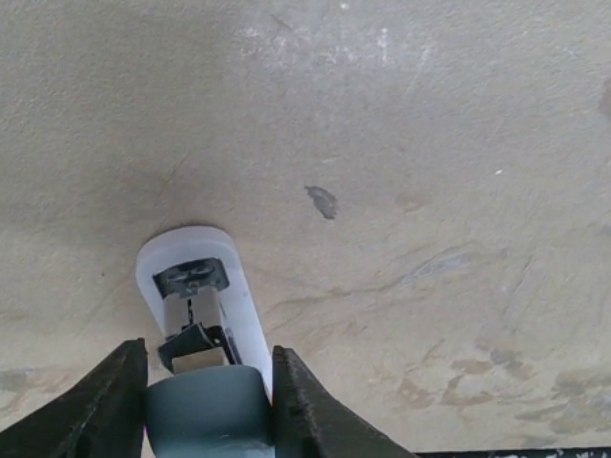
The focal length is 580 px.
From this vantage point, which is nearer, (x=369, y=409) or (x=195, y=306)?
(x=195, y=306)

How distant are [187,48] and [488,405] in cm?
20.7

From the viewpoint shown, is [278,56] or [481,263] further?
[481,263]

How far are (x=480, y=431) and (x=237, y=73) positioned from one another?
0.214 metres

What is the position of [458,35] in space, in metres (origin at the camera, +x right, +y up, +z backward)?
(0.035, 0.045, -0.143)

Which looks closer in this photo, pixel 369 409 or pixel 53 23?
pixel 53 23

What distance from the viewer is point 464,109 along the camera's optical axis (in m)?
0.157

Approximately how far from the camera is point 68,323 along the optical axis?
175 millimetres

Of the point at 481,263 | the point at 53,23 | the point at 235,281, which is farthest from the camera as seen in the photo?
the point at 481,263

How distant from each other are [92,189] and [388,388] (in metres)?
0.146

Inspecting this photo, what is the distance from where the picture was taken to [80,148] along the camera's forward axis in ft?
0.454

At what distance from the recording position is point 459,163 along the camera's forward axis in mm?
168

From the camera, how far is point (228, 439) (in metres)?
0.127

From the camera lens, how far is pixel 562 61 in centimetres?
15.4

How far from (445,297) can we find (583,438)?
0.514 ft

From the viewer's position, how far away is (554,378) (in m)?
0.257

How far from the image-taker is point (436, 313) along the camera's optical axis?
0.211m

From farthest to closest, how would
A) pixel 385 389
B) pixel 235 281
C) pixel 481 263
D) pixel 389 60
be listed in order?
1. pixel 385 389
2. pixel 481 263
3. pixel 235 281
4. pixel 389 60

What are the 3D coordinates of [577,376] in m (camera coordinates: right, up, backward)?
(0.116, -0.063, -0.260)

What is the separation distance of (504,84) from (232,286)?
0.090 metres

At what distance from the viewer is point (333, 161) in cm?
15.9

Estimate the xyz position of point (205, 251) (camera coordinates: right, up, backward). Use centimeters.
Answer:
(-2.8, -0.6, -16.0)

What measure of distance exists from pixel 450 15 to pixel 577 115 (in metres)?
0.052
